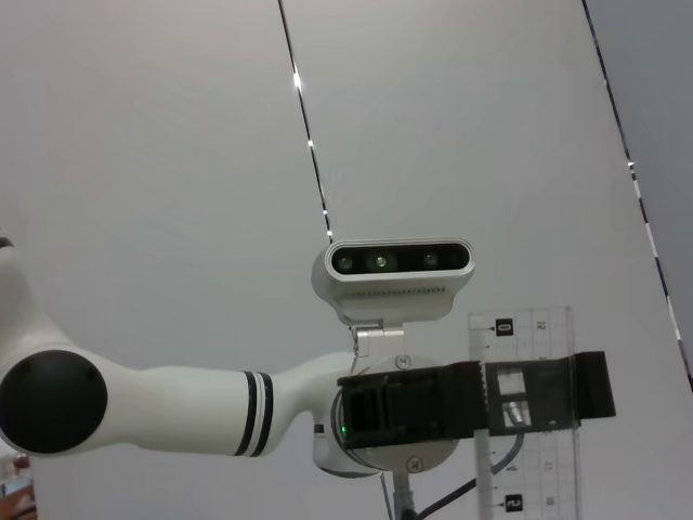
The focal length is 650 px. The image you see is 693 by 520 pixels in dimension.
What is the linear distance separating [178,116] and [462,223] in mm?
373

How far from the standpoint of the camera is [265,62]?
2.678 ft

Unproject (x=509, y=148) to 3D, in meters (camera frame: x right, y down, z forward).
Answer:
(0.200, -0.144, 0.843)

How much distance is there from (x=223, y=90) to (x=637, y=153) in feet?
1.707

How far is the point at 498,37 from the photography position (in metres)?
0.863

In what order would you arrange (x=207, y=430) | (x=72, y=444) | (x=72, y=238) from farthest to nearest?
(x=72, y=238)
(x=207, y=430)
(x=72, y=444)

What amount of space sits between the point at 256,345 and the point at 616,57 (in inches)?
22.51

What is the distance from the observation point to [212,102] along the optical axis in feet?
2.632

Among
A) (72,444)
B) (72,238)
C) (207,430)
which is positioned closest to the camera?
(72,444)

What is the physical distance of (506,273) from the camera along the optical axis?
0.820 meters

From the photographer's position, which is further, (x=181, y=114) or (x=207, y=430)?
(x=181, y=114)

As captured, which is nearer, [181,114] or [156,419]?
[156,419]

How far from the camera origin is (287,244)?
0.788m

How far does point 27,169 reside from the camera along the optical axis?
767 mm

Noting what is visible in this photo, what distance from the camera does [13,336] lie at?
0.415 metres

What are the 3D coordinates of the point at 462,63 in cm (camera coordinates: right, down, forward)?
(14.2, -25.7, 85.3)

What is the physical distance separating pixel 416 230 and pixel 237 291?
232 mm

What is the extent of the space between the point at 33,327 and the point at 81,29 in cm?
50.5

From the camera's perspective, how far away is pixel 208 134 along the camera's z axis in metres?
0.796

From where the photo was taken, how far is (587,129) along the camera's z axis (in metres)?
0.855

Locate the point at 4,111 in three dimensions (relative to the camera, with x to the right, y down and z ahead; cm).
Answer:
(-40.7, -17.6, 77.4)

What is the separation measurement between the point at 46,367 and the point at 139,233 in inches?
15.44
